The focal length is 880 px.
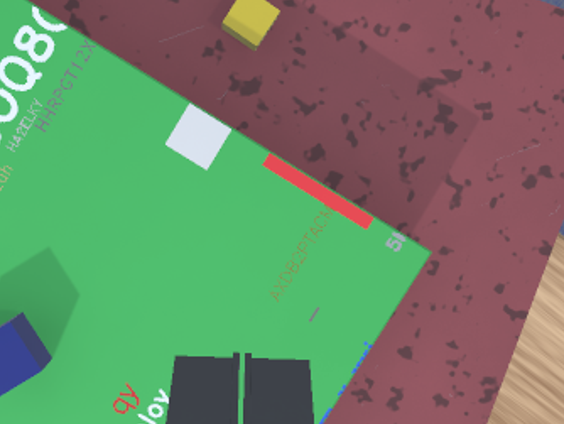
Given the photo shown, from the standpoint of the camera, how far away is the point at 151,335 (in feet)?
1.120

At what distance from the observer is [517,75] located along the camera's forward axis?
1.296 ft

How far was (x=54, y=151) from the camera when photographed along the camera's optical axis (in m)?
0.335

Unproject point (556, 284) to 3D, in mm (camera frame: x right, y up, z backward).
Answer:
(125, -33, -405)

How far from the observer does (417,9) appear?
1.280 feet

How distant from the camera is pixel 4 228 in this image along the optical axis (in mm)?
335

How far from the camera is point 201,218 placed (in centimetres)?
34.0

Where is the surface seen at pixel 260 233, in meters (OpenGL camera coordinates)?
(-0.008, -0.009, -0.343)

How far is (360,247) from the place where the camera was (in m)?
0.346

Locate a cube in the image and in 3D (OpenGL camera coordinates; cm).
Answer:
(7, 357), at (-10.1, -5.3, -31.6)

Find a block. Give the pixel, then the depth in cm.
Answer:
(250, 19), 36.8 cm

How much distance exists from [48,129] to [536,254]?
0.720 feet

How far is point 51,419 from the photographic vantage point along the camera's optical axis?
0.340 metres
